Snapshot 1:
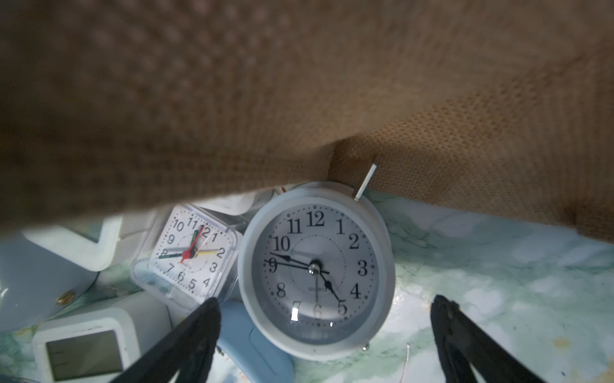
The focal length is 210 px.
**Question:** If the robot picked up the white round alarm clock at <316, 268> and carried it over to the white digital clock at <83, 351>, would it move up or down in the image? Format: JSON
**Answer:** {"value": "down"}

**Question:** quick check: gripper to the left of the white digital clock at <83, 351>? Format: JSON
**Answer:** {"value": false}

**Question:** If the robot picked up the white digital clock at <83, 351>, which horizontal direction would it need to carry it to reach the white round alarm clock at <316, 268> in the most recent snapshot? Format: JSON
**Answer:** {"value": "right"}

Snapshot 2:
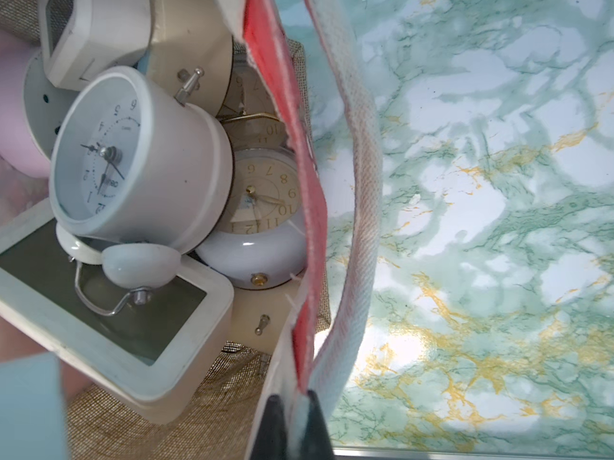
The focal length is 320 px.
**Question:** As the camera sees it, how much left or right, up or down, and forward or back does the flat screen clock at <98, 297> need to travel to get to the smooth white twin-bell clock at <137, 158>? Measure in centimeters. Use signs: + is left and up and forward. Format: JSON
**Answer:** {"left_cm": -3.3, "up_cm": 6.1, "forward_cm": -3.0}

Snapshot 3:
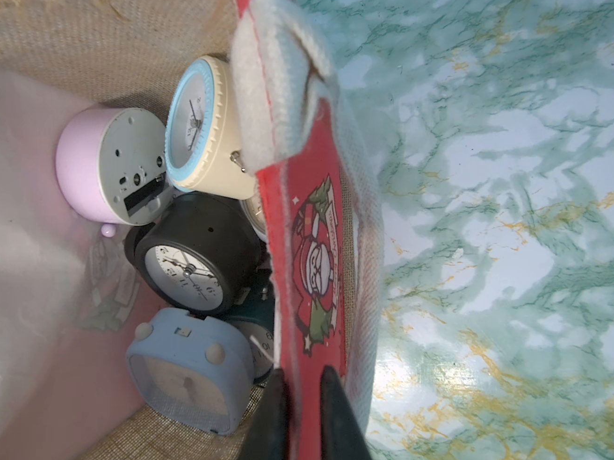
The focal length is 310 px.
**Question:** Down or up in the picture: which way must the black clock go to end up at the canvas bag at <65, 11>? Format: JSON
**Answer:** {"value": "up"}

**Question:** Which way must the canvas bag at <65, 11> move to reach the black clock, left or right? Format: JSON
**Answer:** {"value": "right"}

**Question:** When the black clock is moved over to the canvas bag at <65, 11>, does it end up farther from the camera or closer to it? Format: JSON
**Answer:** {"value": "closer"}

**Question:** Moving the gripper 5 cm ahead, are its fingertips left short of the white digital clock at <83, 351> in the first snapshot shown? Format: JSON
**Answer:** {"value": false}

